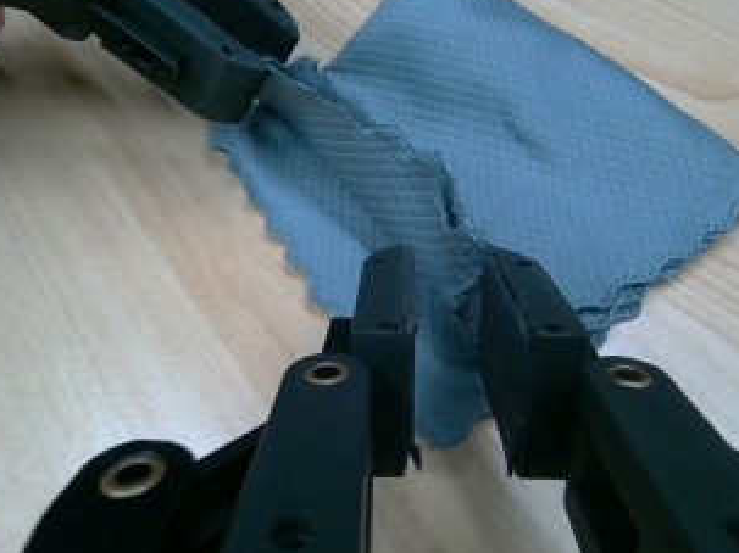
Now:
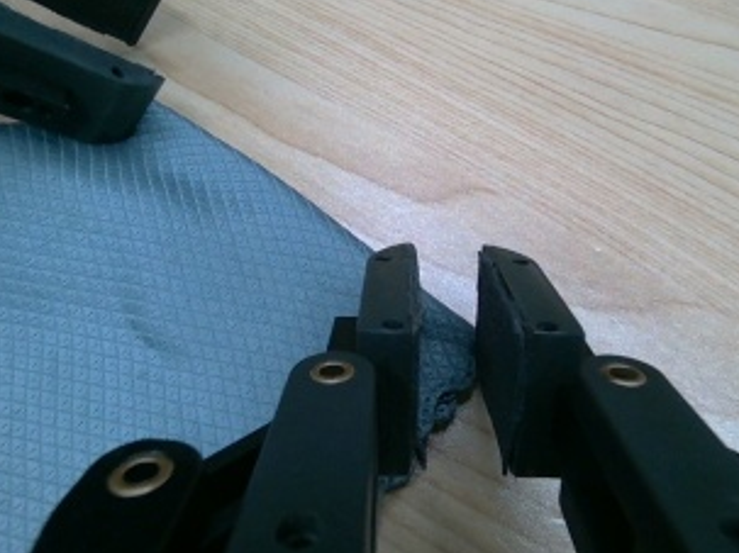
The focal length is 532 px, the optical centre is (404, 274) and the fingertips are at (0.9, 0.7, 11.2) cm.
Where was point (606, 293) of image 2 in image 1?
out of view
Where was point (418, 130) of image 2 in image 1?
[697, 55]
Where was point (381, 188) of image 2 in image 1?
[669, 88]
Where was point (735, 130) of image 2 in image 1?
out of view
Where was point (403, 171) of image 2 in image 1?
[686, 79]
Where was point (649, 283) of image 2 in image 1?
out of view
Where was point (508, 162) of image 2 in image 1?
out of view
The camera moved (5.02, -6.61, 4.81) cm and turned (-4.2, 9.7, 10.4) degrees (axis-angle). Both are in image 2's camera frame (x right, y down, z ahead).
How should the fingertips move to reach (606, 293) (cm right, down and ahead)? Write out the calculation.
Match in image 1: out of view, so can't triangulate
Estimated depth: about 11.8 cm
Right of the camera = (x - centre x) * depth / focal length = (606 - 404) * 11.8 / 532 = 4.5 cm
Down from the camera = (y - centre y) * depth / focal length = (293 - 274) * 11.8 / 532 = 0.4 cm
From the fingertips = (right, down, depth) - fingertips = (4.5, 0.4, 11.8) - (0.9, 0.7, 11.2) = (3.6, -0.3, 0.6) cm
Between the fingers? maybe
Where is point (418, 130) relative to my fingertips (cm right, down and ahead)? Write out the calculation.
Match in image 1: (697, 55)
Lens distortion: small
Without the rotation = (697, 55) rotated by (4.2, -9.7, -10.4) degrees = (552, -15)
Shift in y = -15 - 130 = -145 px
Pixels from centre = -15 - 274 = -289 px
Depth = (focal length * move down - pixels from centre * move ahead) / shift = (532 * (-6.61) - (-289) * 4.81) / (-145) = (-3516.52 - (-1390.09)) / (-145) = -2126.43 / (-145) = 14.7 cm
Right of the camera = (x - centre x) * depth / focal length = (418 - 404) * 14.7 / 532 = 0.4 cm
Down from the camera = (y - centre y) * depth / focal length = (130 - 274) * 14.7 / 532 = -4.0 cm
From the fingertips = (right, down, depth) - fingertips = (0.4, -4.0, 14.7) - (0.9, 0.7, 11.2) = (-0.5, -4.7, 3.5) cm
Between the fingers? no
